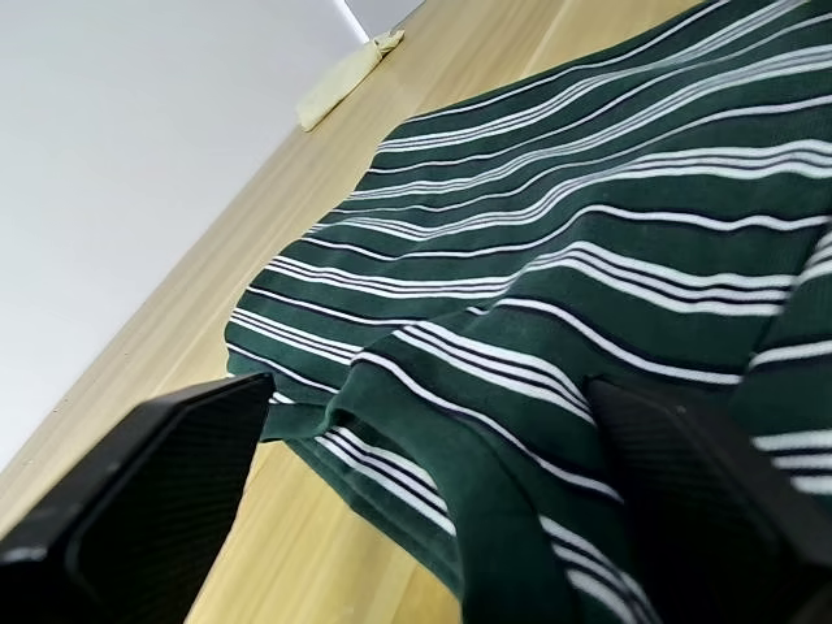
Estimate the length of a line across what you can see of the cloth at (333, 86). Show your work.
Actual size ≈ 18.4 cm
Edge pixels: (299, 119), (389, 33)
Size in the image = √((389 − 299)² + (119 − 33)²) = 124 px
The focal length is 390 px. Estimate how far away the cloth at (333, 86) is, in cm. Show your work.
Depth = focal length × actual size / size in the image = 390 × 18.4 / 124 = 57.9 cm
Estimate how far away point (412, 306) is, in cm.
17.4
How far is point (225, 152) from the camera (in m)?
0.646
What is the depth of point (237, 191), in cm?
66.3
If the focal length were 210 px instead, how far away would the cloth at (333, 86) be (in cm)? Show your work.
Depth = focal length × actual size / size in the image = 210 × 18.4 / 124 = 31.2 cm
